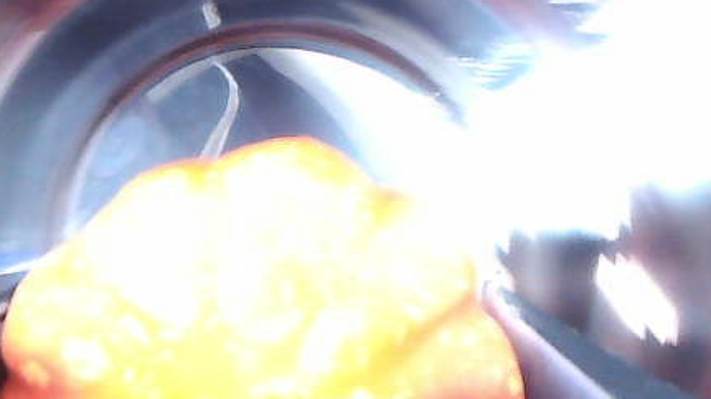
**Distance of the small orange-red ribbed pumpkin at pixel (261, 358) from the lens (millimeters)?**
100 mm

